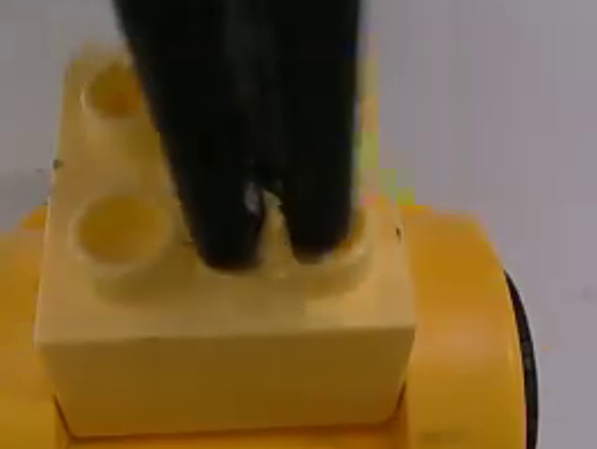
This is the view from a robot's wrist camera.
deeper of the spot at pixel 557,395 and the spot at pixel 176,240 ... The spot at pixel 557,395
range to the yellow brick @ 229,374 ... 7.5cm
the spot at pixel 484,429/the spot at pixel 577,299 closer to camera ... The spot at pixel 484,429
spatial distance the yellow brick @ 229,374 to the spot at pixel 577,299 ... 6.7cm
